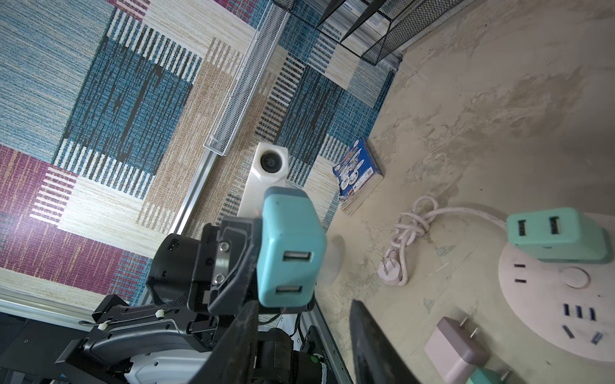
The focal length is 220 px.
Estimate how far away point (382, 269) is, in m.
0.344
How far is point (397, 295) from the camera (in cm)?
33.8
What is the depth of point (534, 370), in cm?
18.5
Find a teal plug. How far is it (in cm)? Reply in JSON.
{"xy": [558, 235], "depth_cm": 15.0}
